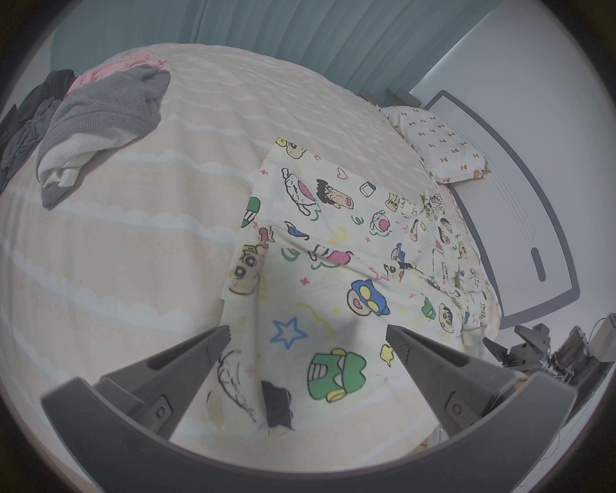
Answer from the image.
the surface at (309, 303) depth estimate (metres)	0.124
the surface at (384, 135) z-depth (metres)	0.544
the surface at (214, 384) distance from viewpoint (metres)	0.080
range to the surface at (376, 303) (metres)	0.154
